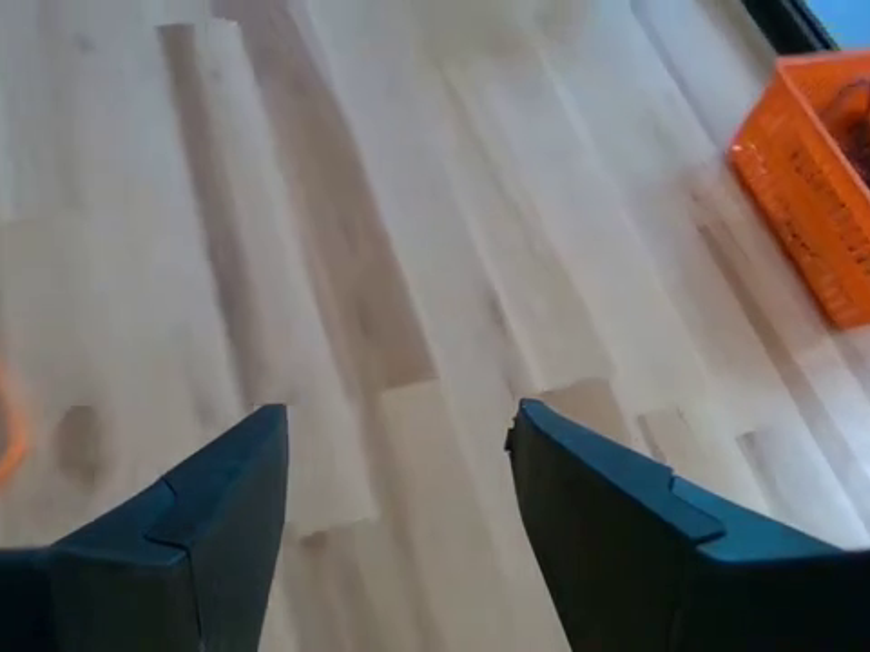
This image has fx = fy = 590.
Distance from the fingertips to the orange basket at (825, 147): 310 millimetres.
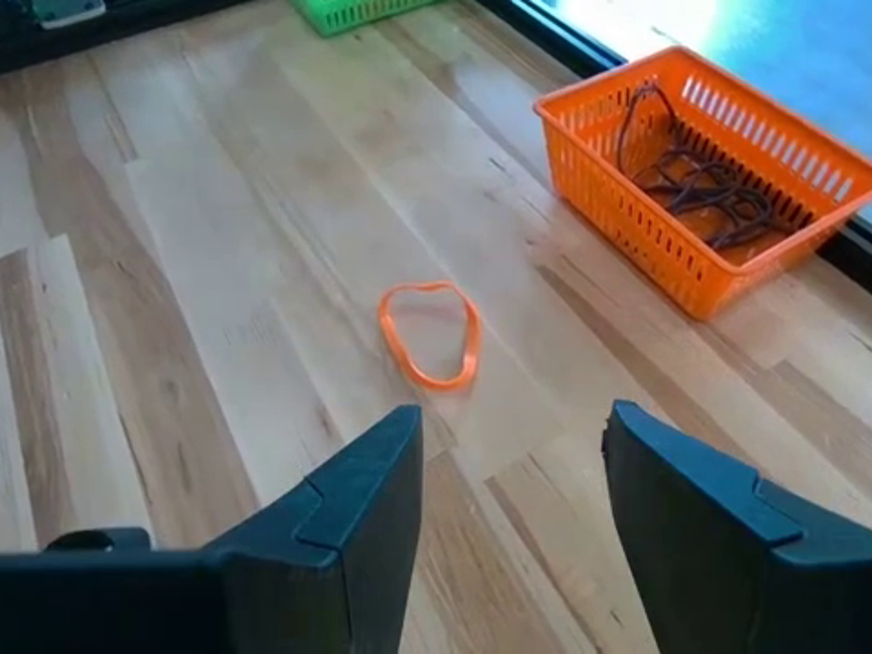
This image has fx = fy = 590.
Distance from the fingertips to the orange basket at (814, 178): 286 millimetres.
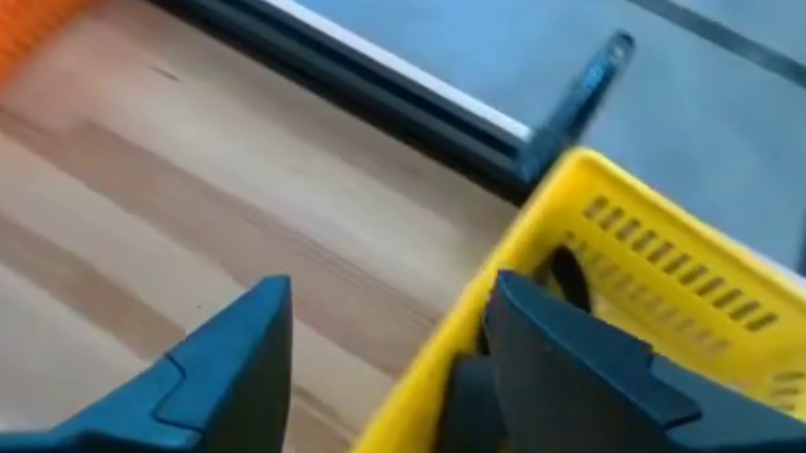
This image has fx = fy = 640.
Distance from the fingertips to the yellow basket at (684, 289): 180 millimetres.
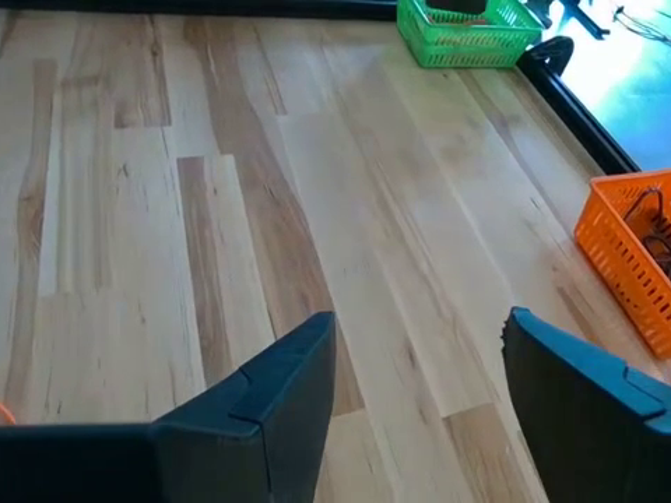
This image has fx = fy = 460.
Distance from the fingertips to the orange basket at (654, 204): 387 millimetres.
